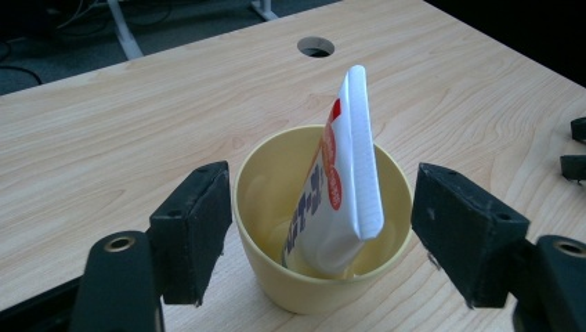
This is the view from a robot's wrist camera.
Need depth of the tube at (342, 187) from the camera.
8.1 cm.
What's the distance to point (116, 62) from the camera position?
129.4 cm.
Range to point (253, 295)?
20.7 cm.
